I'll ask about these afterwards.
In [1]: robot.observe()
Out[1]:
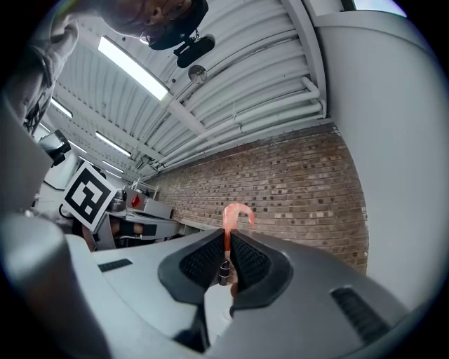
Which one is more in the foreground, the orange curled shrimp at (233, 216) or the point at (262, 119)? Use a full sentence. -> The nearer to the camera, of the orange curled shrimp at (233, 216) and the point at (262, 119), is the orange curled shrimp at (233, 216).
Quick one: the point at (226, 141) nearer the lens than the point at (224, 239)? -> no
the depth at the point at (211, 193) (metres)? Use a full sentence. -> Looking through the camera, the point at (211, 193) is about 1.48 m away.
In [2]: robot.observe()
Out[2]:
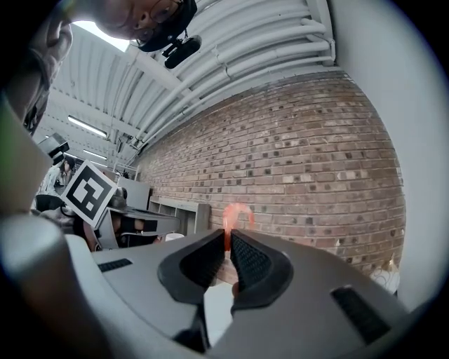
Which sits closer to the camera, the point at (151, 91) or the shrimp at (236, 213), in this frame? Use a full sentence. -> In the depth comparison of the point at (151, 91) and the shrimp at (236, 213), the closer one is the shrimp at (236, 213).
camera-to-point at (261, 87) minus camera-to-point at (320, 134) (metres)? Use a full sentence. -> Relative to the point at (320, 134), the point at (261, 87) is further back by 0.35 m.
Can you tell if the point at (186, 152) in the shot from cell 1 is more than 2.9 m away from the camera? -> no
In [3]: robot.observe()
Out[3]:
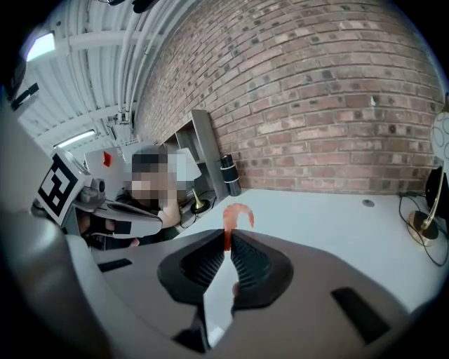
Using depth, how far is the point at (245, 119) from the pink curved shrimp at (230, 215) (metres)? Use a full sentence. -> The point at (245, 119) and the pink curved shrimp at (230, 215) are 0.53 m apart.
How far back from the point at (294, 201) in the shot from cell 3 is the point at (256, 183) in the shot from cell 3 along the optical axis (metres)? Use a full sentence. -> Subtracting the depth of the point at (294, 201) in the shot from cell 3 from that of the point at (256, 183) in the shot from cell 3 gives 0.20 m.
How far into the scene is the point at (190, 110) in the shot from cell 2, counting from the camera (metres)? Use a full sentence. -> The z-distance from the camera to the point at (190, 110) in the shot from cell 2 is 1.25 m.
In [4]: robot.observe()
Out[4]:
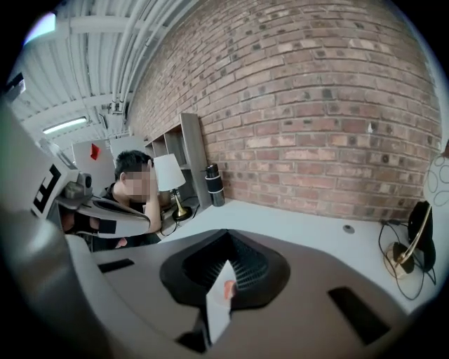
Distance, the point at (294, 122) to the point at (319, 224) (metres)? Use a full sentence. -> distance from the point at (294, 122) to the point at (319, 224) is roughly 0.44 m
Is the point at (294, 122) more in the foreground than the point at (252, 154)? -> yes
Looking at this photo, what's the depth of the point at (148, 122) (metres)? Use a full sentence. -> Along the camera's viewing axis, the point at (148, 122) is 1.14 m out.
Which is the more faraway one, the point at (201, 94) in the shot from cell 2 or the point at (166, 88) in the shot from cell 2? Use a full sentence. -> Of the pair the point at (201, 94) in the shot from cell 2 and the point at (166, 88) in the shot from cell 2, the one farther out is the point at (166, 88) in the shot from cell 2.
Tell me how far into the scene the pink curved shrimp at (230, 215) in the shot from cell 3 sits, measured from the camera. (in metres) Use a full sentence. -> The depth of the pink curved shrimp at (230, 215) in the shot from cell 3 is 0.13 m.
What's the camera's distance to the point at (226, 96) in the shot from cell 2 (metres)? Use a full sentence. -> The z-distance from the camera to the point at (226, 96) in the shot from cell 2 is 1.08 m.
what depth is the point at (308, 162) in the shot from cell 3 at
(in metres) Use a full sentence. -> The depth of the point at (308, 162) in the shot from cell 3 is 0.41 m.
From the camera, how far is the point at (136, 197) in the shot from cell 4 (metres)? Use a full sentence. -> Measured from the camera, the point at (136, 197) in the shot from cell 4 is 0.50 m away.
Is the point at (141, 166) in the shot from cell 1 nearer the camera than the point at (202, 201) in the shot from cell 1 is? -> no
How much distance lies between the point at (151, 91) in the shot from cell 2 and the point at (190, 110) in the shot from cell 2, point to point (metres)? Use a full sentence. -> The actual distance between the point at (151, 91) in the shot from cell 2 and the point at (190, 110) in the shot from cell 2 is close to 0.86 m.
